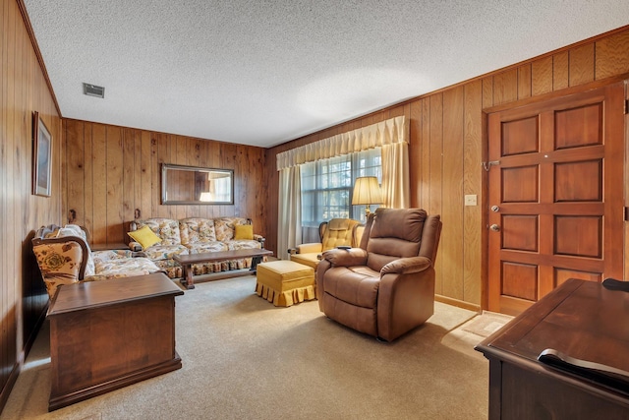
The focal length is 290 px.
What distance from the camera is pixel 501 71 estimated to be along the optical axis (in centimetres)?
280

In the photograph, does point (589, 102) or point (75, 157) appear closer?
point (589, 102)

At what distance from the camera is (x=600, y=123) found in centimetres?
231

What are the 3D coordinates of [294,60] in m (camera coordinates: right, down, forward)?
(-0.18, -1.36, 2.62)

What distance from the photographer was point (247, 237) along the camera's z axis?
5.48 meters

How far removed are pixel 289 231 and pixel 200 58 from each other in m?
3.53

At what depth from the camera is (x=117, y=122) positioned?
4.57 m

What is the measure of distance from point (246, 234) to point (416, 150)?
11.3 ft

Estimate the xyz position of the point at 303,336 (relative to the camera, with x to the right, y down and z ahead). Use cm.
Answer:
(-9, 106, 241)

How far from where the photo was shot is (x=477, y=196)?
9.84ft

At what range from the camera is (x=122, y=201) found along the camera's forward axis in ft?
15.8

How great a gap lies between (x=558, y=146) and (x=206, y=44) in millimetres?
3122

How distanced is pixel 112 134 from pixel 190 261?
2.73m

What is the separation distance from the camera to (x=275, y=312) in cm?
297

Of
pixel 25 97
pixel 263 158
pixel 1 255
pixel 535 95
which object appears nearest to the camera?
pixel 1 255

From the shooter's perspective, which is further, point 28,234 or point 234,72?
point 234,72

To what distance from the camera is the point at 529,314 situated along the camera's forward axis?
99cm

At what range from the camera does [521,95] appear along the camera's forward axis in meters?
2.71

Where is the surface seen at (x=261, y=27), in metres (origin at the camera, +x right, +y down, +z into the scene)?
(-0.39, -1.37, 2.15)

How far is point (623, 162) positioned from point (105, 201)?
6.26m

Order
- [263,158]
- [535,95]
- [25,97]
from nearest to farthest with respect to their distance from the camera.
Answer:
[25,97] < [535,95] < [263,158]

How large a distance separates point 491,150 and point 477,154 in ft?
0.44

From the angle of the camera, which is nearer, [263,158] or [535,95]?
[535,95]
